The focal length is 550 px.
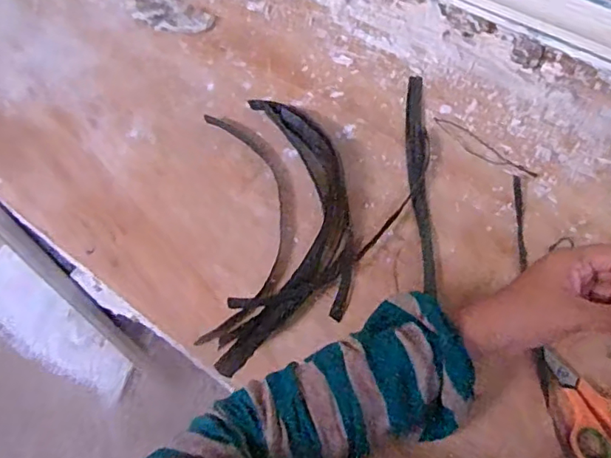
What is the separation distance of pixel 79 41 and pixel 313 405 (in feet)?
1.782

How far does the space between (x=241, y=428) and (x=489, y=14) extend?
0.534 metres

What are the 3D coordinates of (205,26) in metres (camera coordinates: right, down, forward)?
(-0.125, -0.255, 0.701)

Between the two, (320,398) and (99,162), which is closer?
(320,398)

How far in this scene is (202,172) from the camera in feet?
1.896

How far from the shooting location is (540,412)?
42.7 centimetres

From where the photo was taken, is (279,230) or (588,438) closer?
(588,438)

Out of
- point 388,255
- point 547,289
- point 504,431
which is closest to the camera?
point 547,289

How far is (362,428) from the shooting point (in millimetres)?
394

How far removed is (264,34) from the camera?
2.266 ft

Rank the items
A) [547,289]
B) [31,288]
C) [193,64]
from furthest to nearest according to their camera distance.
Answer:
1. [31,288]
2. [193,64]
3. [547,289]

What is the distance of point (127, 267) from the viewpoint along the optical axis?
1.738ft

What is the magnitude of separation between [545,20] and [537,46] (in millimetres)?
88

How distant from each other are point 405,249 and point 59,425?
1.101m

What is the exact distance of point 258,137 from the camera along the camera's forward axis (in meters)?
0.597

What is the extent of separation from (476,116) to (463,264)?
7.40 inches

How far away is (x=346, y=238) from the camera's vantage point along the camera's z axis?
0.517 m

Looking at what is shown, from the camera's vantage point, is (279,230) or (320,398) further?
(279,230)

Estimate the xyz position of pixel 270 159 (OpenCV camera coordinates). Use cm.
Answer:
(-3.6, -7.4, 58.0)

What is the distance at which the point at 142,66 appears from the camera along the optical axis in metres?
0.660

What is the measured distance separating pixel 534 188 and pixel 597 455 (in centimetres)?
25.0

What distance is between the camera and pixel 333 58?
25.91 inches

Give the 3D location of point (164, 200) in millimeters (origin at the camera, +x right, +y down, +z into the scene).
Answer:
(-142, -29, 565)
